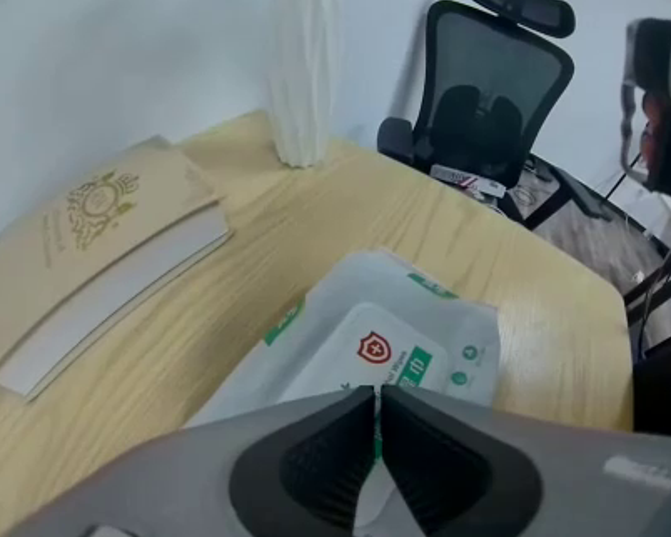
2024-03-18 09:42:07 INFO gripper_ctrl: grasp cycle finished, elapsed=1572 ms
**I need to know which of the surface at x=184, y=97 and the surface at x=611, y=346 is farther from the camera.**
the surface at x=184, y=97

**Is the camera more than 6 cm away from the wipes pack near x=371, y=337?**
yes

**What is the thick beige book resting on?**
The wooden table

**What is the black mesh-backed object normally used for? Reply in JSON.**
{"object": "office chair", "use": "sitting at a desk"}

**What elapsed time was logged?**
1572 ms

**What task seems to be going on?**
Pulling out a wet wipe

**If I'm looking through this camera, how far away is the surface at x=267, y=267?**
about 19.8 cm

**Which is closer: the surface at x=378, y=197, the surface at x=254, y=329?**
the surface at x=254, y=329

